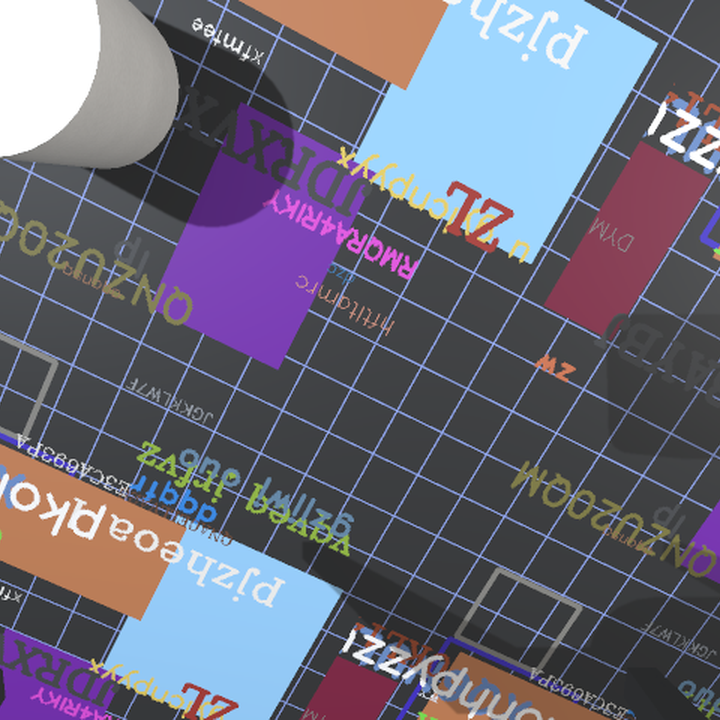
| in-plane offset from the tool axis to the cylinder at pixel <21, 77> | left 4.4 centimetres; up 8.1 centimetres |
| gripper move toward pixel <234, 155> | left 1.9 centimetres; up 7.4 centimetres; forward 8.6 centimetres |
| pixel <620, 132> vertical displacement from TCP boresight, wrist camera | up 7.8 centimetres |
| forward gap from fingertips along the tool axis to the cylinder at pixel <21, 77> | 3.0 centimetres |
| fingertips to pixel <366, 465> | 8.9 centimetres |
| pixel <620, 132> depth along approach from fingertips | 8.5 centimetres |
